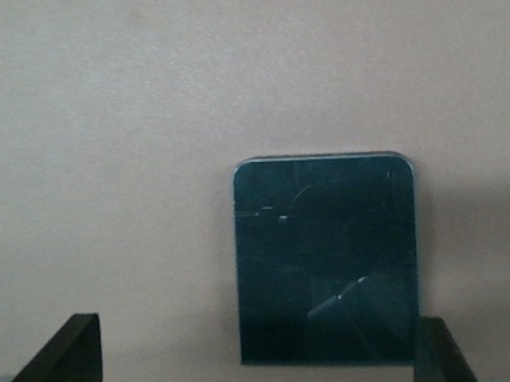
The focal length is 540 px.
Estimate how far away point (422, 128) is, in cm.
22.1
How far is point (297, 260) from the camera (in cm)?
21.1
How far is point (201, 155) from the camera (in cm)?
23.0
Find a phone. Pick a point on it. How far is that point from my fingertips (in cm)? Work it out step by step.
Where the fingertips would meet: pixel (262, 330), depth ≈ 16.4 cm
Phone: pixel (326, 237), depth ≈ 21.0 cm
Forward = object depth − fingertip depth = 21.0 − 16.4 = 4.6 cm
Right of the fingertips ≈ 2.2 cm
Down from the fingertips ≈ -2.0 cm
Straight-line distance = √(forward² + right² + down²) = √(4.6² + 2.2² + (-2.0)²) = 5.5 cm
